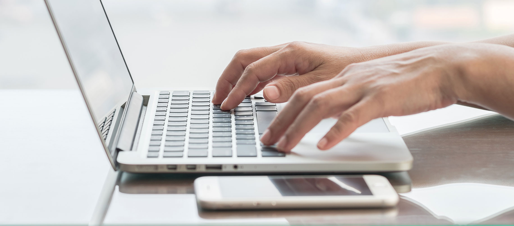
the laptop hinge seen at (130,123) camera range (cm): 52.5
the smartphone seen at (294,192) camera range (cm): 42.8
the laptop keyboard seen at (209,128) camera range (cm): 52.0
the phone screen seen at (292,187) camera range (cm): 43.5
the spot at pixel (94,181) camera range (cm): 47.6
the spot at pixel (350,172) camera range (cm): 46.3
